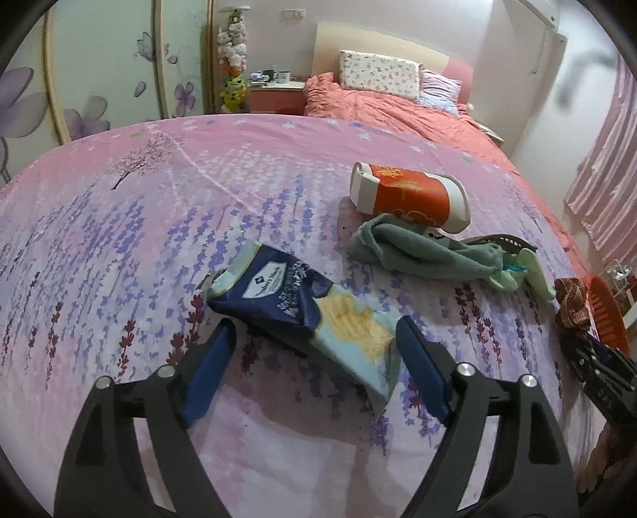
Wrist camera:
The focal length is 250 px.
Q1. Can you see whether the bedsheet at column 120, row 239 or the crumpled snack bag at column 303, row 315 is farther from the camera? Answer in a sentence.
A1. That would be the bedsheet.

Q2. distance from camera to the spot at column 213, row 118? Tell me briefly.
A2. Roughly 0.312 meters.

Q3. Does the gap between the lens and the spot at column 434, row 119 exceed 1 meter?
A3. yes

